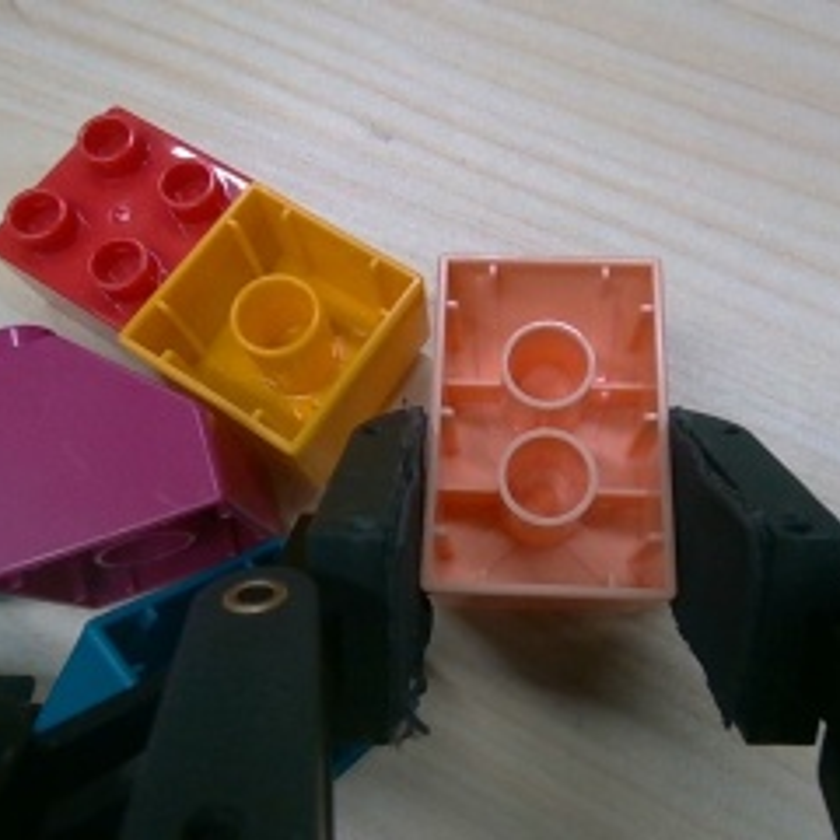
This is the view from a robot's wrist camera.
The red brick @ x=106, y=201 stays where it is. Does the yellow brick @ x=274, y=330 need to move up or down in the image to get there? up
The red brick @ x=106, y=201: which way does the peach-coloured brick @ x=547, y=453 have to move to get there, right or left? left
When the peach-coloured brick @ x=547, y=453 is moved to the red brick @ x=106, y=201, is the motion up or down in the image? up
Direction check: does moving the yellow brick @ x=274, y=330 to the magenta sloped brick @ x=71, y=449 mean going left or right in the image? left
